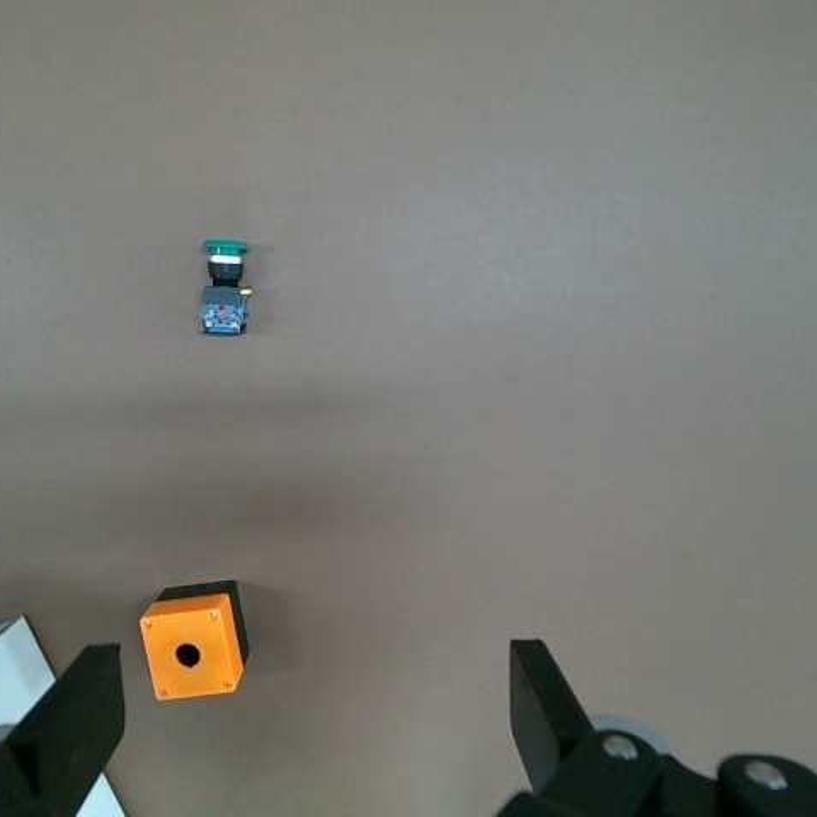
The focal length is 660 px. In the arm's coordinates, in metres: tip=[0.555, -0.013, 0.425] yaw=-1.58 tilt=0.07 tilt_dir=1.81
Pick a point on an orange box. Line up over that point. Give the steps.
Orange box: pixel (194, 642)
Going straight down, the gripper lands at: (376, 413)
Gap right in the image ≈ -0.156 m
Gap up in the image ≈ -0.188 m
Image right, in the arm's axes = (cos(yaw), sin(yaw)) = (cos(-1.58), sin(-1.58)) = (-0.009, -1.000)
Image up, in the arm's axes = (-sin(yaw), cos(yaw)) = (1.000, -0.009)
Move = gap right × image right + gap up × image up = -0.156 × (-0.009, -1.000) + (-0.188) × (1.000, -0.009) = (-0.187, 0.158) m
New position = tip + move = (0.555, -0.013) + (-0.187, 0.158) = (0.368, 0.145) m
Length of the move = √((-0.187)² + 0.158²) = 0.245 m
Lined up before moving (within 0.02 m)? 0.245 ≥ 0.02, so no
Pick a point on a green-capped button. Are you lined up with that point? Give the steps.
Green-capped button: pixel (223, 288)
Going straight down, the gripper lands at: (376, 413)
Gap right in the image ≈ -0.125 m
Gap up in the image ≈ 0.111 m
Image right, in the arm's axes = (cos(yaw), sin(yaw)) = (cos(-1.58), sin(-1.58)) = (-0.009, -1.000)
Image up, in the arm's axes = (-sin(yaw), cos(yaw)) = (1.000, -0.009)
Move = gap right × image right + gap up × image up = -0.125 × (-0.009, -1.000) + 0.111 × (1.000, -0.009) = (0.112, 0.124) m
New position = tip + move = (0.555, -0.013) + (0.112, 0.124) = (0.667, 0.111) m
Length of the move = √(0.112² + 0.124²) = 0.167 m
Lined up (within 0.02 m)? 0.167 ≥ 0.02, so no
